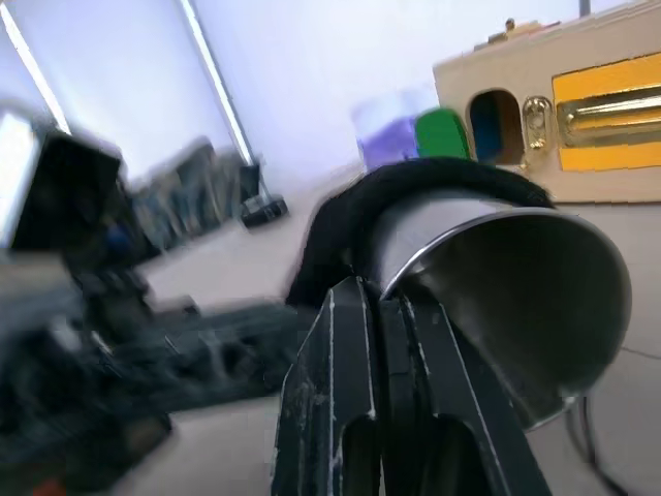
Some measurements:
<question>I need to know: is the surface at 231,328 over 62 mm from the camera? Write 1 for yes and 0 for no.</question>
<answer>1</answer>
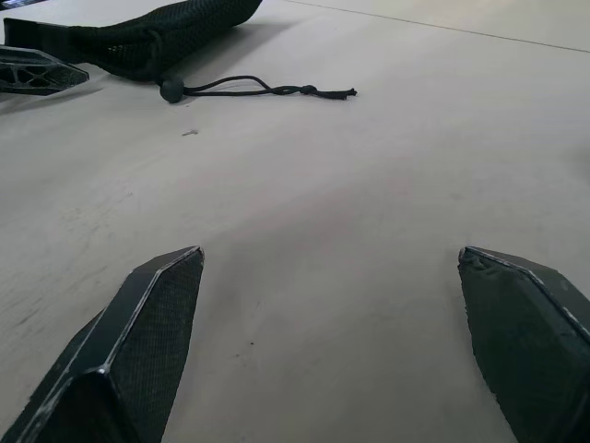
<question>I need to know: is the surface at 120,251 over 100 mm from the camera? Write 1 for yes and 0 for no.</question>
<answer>1</answer>
